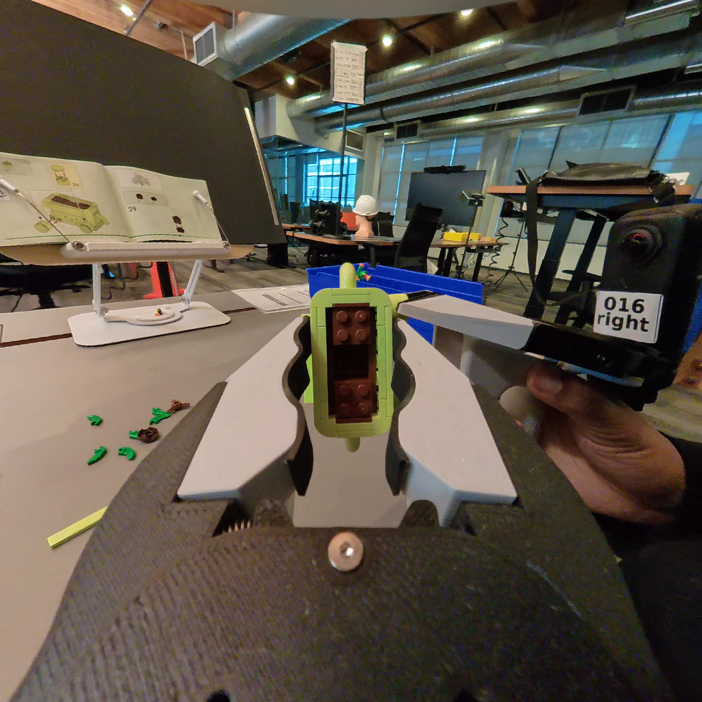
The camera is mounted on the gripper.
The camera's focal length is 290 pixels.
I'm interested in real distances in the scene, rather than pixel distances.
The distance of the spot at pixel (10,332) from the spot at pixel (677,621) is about 74.6 cm.
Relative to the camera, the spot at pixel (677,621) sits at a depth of 13.8 cm.
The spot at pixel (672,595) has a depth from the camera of 14.7 cm.
